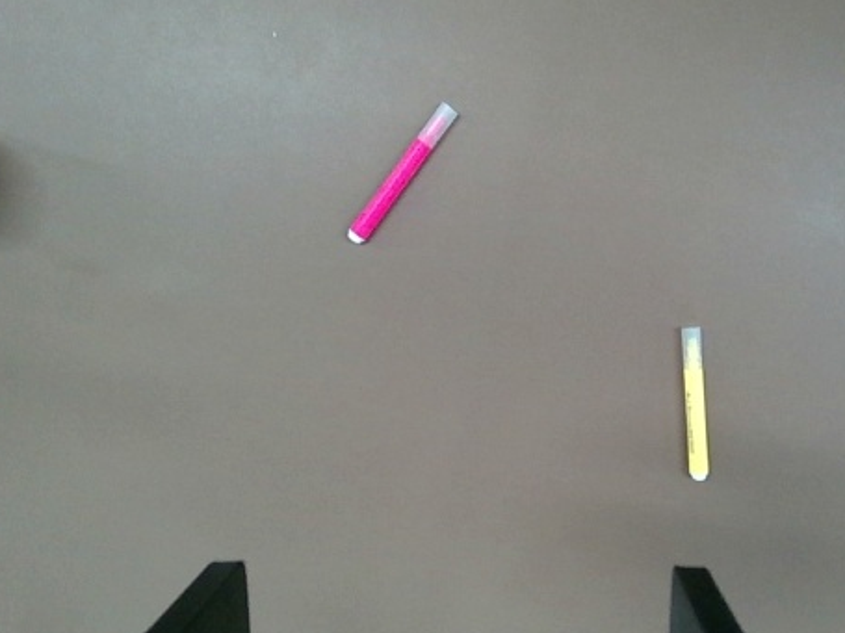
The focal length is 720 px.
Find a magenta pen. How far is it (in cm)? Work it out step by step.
Position in the image: (426, 142)
Edge pixels: (353, 240), (451, 107)
Size in the image = √((451 − 353)² + (240 − 107)²) = 165 px
Real size ≈ 13.3 cm
Depth = focal length × real size ÷ size in the image = 720 × 13.3 ÷ 165 = 58.0 cm
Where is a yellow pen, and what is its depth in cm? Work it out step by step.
Position in the image: (689, 336)
Edge pixels: (692, 327), (700, 479)
Size in the image = √((700 − 692)² + (479 − 327)²) = 152 px
Real size ≈ 13.2 cm
Depth = focal length × real size ÷ size in the image = 720 × 13.2 ÷ 152 = 62.5 cm
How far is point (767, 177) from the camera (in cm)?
58.8
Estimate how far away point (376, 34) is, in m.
0.572
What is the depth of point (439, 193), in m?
0.589
